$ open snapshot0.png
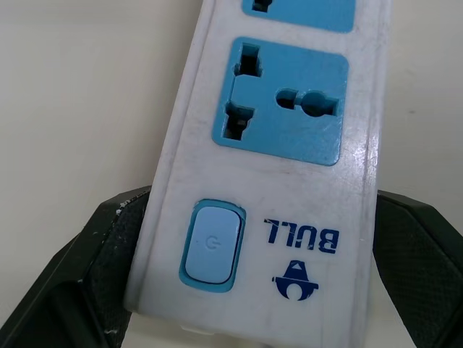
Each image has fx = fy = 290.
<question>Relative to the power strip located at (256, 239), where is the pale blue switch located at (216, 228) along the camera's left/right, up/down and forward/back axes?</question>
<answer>Left by 1 cm, up by 0 cm, forward by 0 cm</answer>
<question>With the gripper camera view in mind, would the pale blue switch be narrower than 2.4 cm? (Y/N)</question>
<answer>Y</answer>
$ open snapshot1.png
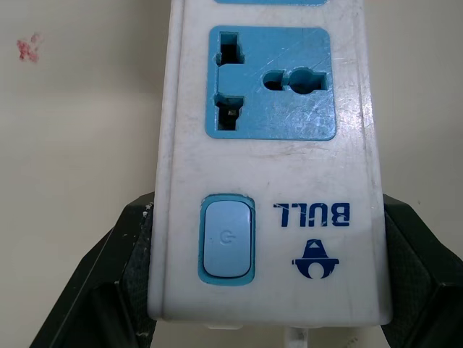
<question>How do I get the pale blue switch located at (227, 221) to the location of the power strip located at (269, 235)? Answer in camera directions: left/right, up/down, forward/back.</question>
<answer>Right by 1 cm, down by 0 cm, back by 0 cm</answer>
